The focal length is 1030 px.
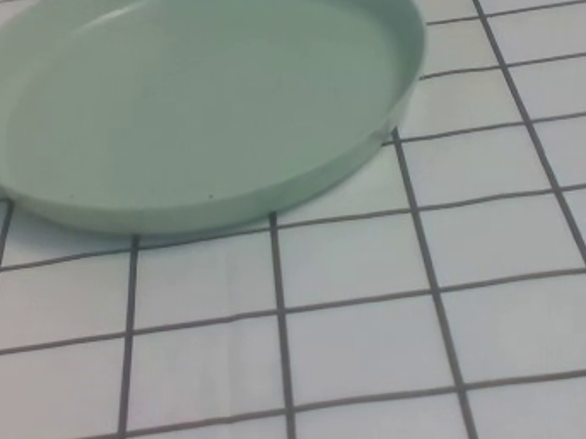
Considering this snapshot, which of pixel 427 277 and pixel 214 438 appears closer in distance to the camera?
pixel 214 438

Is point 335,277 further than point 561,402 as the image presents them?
Yes

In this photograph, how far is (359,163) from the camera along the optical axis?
38.2 centimetres

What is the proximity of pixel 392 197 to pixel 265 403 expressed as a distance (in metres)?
0.099

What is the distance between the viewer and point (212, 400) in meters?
0.312

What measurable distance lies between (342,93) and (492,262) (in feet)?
0.358

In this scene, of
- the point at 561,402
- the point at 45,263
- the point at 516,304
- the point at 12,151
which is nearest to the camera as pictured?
the point at 561,402

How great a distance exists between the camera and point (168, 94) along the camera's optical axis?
43.0 cm

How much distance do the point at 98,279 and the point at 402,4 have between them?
0.174m

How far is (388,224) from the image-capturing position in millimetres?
361

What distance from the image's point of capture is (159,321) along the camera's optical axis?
33.8 cm

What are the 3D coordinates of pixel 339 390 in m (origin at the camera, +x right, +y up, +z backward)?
(0.014, -0.051, -0.309)

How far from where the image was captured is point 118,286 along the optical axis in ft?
1.159

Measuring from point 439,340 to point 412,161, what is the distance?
0.088 meters

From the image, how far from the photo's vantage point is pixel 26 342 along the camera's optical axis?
33.9cm

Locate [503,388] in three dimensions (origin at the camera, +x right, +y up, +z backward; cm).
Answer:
(6.1, -4.9, -30.3)

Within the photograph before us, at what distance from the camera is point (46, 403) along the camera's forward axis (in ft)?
1.044

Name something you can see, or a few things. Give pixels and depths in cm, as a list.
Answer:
- green-blue plate (181, 91): 43.1 cm
